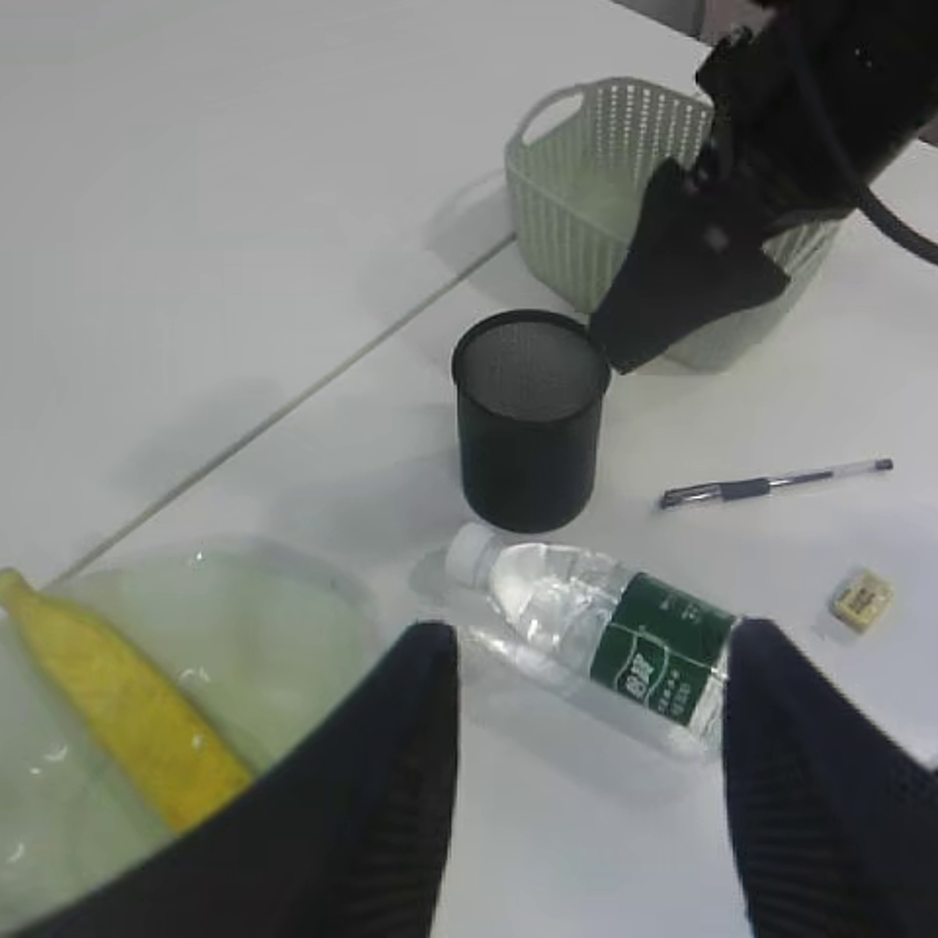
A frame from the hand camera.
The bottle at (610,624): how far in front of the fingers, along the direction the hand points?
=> 30.2cm more.
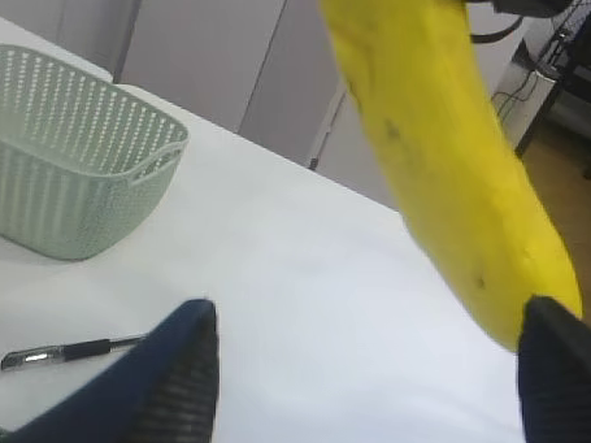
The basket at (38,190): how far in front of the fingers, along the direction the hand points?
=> 33.5cm more.
